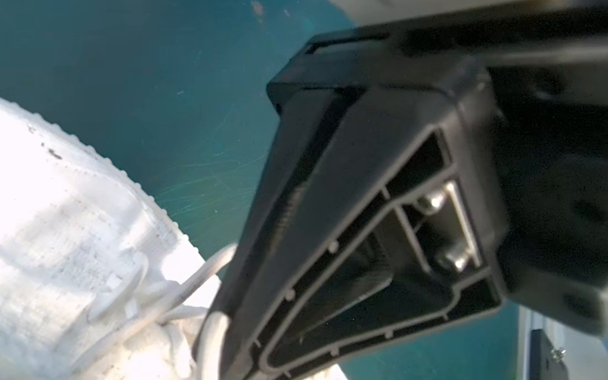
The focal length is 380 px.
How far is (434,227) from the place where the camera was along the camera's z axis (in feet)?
0.319

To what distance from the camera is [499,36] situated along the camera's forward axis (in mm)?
91

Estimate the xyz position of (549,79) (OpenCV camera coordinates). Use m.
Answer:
(0.043, -0.019, 0.086)

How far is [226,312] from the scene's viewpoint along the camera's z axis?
0.310 ft

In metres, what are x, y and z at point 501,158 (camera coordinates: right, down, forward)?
(0.040, -0.006, 0.096)

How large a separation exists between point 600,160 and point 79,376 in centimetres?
12.7

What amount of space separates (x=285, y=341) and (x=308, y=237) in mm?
29

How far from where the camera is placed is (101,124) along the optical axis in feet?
0.573

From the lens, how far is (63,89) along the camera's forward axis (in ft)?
0.541

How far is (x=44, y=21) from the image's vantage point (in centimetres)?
17.0

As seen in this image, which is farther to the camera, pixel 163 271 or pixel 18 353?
pixel 163 271

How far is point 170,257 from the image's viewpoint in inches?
5.77

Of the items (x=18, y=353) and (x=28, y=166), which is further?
(x=28, y=166)

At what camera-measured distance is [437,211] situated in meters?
0.094

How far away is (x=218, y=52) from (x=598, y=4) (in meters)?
0.223

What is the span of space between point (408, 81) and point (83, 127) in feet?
0.489

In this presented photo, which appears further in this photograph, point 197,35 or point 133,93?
point 197,35

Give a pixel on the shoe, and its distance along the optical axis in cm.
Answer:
[0, 213], 10.1 cm
